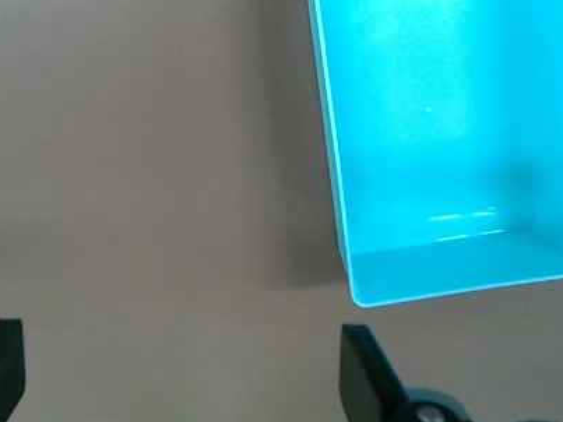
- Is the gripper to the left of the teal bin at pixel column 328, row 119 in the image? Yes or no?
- Yes.
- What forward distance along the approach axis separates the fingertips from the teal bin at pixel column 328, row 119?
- Around 14.1 inches.
